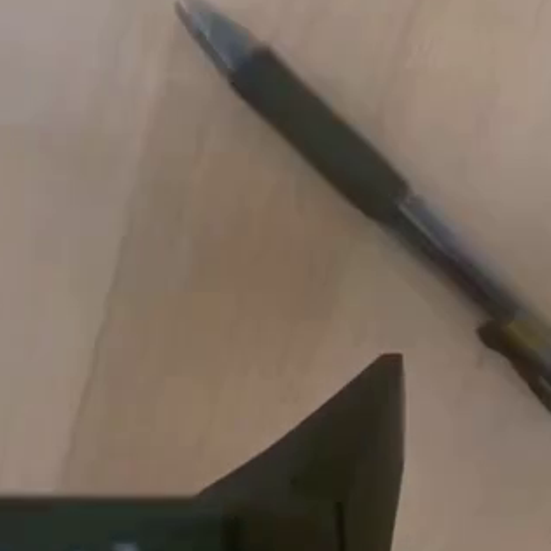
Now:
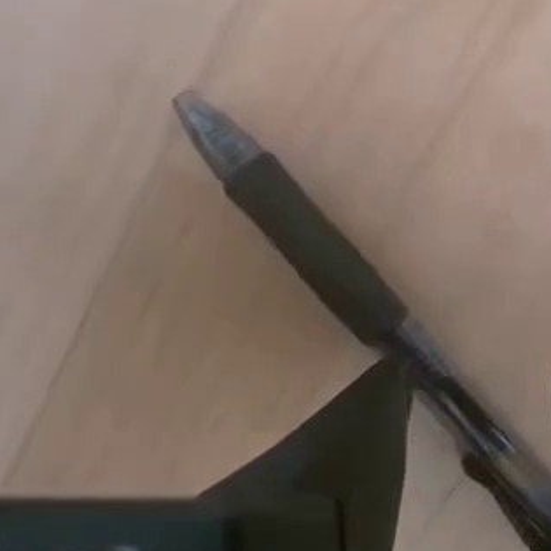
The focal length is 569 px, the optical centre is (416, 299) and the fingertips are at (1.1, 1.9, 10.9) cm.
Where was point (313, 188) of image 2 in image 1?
[311, 76]
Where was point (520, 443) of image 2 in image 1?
[530, 307]
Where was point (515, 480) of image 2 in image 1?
[527, 342]
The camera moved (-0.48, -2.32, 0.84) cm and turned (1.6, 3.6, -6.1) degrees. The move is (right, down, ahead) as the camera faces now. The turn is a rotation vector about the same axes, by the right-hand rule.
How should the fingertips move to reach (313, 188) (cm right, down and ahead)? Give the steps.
Match in image 1: (311, 76)
Lens distortion: small
Without the rotation = (311, 76) rotated by (-1.6, -3.6, 6.1) degrees = (299, 80)
Parallax in y = 80 − 188 = -108 px
Pixels from centre = 80 − 299 = -219 px
Depth = (focal length × move down − pixels from centre × move ahead) ÷ parallax = (569 × (-2.32) − (-219) × 0.84) ÷ (-108) = (-1320.08 − (-183.96)) ÷ (-108) = -1136.12 ÷ (-108) = 10.5 cm
Right of the camera = (x − centre x) × depth ÷ focal length = (313 − 416) × 10.5 ÷ 569 = -1.9 cm
Down from the camera = (y − centre y) × depth ÷ focal length = (188 − 299) × 10.5 ÷ 569 = -2.0 cm
From the fingertips = (right, down, depth) − fingertips = (-1.9, -2.0, 10.5) − (1.1, 1.9, 10.9) = (-3.0, -3.9, -0.4) cm
If I closed now, would that point be between the fingertips? no
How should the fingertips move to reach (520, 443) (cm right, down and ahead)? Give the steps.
Match in image 1: (530, 307)
Lens distortion: small
Without the rotation = (530, 307) rotated by (-1.6, -3.6, 6.1) degrees = (491, 333)
Parallax in y = 333 − 443 = -110 px
Pixels from centre = 333 − 299 = 34 px
Depth = (focal length × move down − pixels from centre × move ahead) ÷ parallax = (569 × (-2.32) − 34 × 0.84) ÷ (-110) = (-1320.08 − 28.56) ÷ (-110) = -1348.64 ÷ (-110) = 12.3 cm
Right of the camera = (x − centre x) × depth ÷ focal length = (520 − 416) × 12.3 ÷ 569 = 2.2 cm
Down from the camera = (y − centre y) × depth ÷ focal length = (443 − 299) × 12.3 ÷ 569 = 3.1 cm
From the fingertips = (right, down, depth) − fingertips = (2.2, 3.1, 12.3) − (1.1, 1.9, 10.9) = (1.1, 1.2, 1.4) cm
If I closed now, would that point be between the fingertips? maybe
